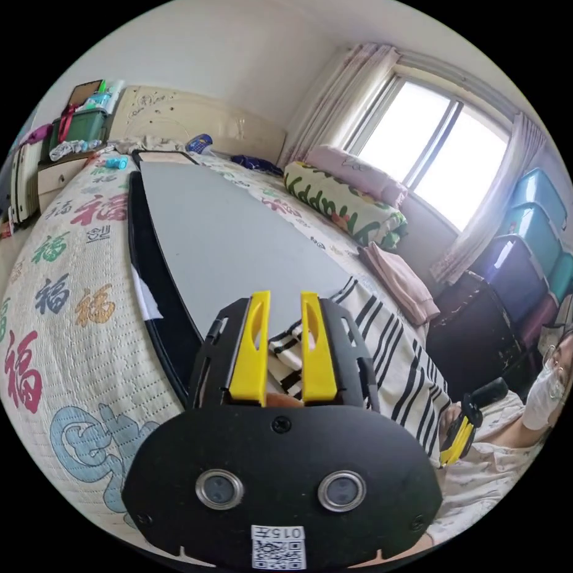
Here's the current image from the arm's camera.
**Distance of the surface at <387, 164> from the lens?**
Somewhere near 1.9 m.

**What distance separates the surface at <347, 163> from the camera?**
That's 1.4 m.

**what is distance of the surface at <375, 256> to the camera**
Around 1.0 m.

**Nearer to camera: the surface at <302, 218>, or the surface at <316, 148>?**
The surface at <302, 218>, I think.

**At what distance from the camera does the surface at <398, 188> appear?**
About 1.2 m from the camera.

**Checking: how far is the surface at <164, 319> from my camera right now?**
Looks like 0.3 m.

